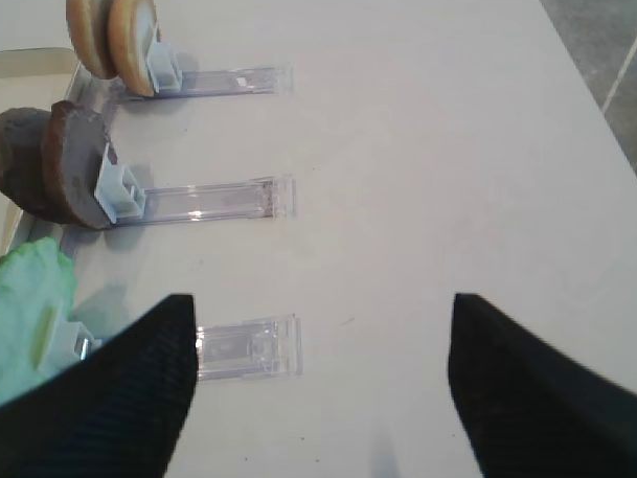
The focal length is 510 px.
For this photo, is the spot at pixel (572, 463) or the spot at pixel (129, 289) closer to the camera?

spot at pixel (572, 463)

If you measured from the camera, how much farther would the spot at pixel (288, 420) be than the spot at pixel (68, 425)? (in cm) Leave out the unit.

23.8

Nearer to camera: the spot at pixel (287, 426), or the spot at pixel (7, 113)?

spot at pixel (287, 426)

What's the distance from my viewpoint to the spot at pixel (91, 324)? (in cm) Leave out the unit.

34.9

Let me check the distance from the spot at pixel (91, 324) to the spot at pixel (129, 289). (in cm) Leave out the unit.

3.3

